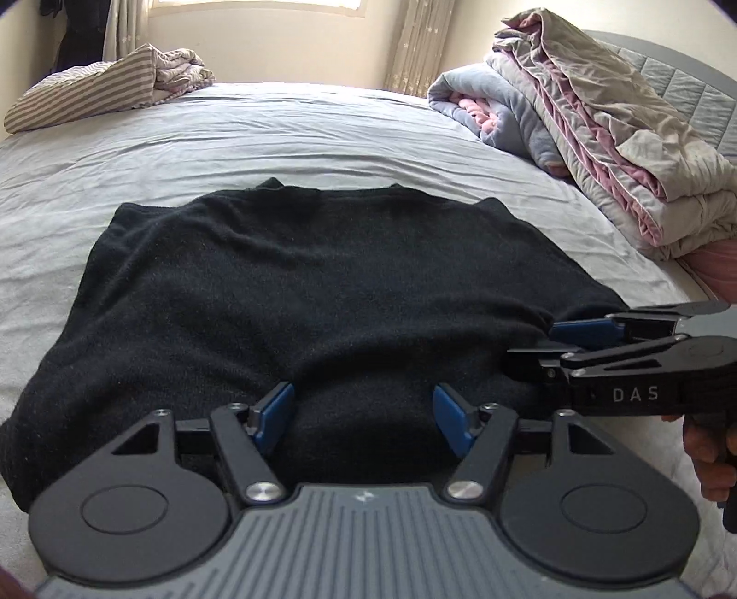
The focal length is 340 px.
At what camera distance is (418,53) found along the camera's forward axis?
171.9cm

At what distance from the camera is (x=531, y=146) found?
0.707m

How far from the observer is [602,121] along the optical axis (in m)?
0.502

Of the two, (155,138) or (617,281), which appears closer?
(617,281)

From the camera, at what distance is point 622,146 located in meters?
0.472

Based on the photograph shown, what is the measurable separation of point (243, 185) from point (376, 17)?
6.855 ft

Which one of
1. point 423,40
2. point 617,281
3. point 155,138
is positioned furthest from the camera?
point 423,40

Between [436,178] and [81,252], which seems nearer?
[81,252]

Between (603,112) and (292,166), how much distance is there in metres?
0.638

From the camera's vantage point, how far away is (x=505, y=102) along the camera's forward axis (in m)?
0.740

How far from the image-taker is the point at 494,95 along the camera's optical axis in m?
0.771

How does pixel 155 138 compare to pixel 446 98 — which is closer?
pixel 155 138

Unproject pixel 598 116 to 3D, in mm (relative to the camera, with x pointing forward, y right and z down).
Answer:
(508, 487, -400)

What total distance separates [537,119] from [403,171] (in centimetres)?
50.2

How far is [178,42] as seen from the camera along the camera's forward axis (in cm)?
134.1

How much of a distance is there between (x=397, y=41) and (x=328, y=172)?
6.663 feet

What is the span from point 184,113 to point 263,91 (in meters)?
0.327

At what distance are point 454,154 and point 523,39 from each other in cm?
49.0

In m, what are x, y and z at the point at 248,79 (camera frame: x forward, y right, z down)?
(1.659, -0.700, -1.385)

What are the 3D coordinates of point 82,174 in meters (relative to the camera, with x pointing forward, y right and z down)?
(0.381, -0.450, -0.215)

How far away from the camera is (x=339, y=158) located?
486 mm

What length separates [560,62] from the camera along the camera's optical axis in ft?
1.839

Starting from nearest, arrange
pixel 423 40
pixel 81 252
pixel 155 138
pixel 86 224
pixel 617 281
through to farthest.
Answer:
1. pixel 81 252
2. pixel 86 224
3. pixel 617 281
4. pixel 155 138
5. pixel 423 40
